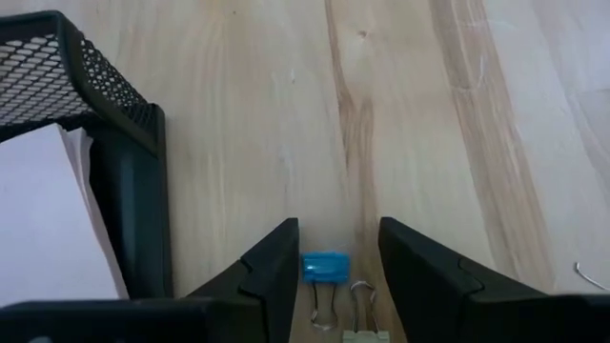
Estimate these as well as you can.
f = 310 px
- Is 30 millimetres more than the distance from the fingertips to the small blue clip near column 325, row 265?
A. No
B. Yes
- B
